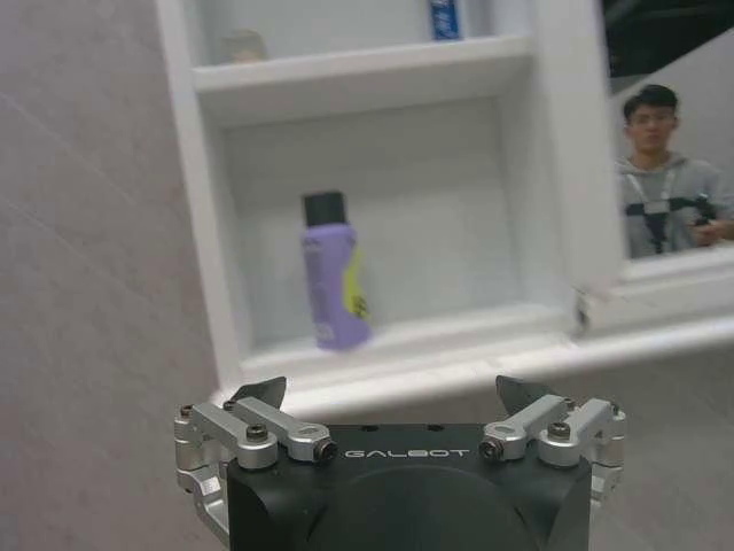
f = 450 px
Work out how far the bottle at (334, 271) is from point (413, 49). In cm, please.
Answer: 18.4 cm.
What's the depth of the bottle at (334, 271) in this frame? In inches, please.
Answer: 14.3 in.
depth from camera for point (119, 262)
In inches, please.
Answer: 16.7 in.
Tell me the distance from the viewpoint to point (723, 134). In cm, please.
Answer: 41.4 cm.
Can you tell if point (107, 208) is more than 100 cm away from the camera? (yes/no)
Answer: No.
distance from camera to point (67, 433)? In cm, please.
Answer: 42.5 cm.
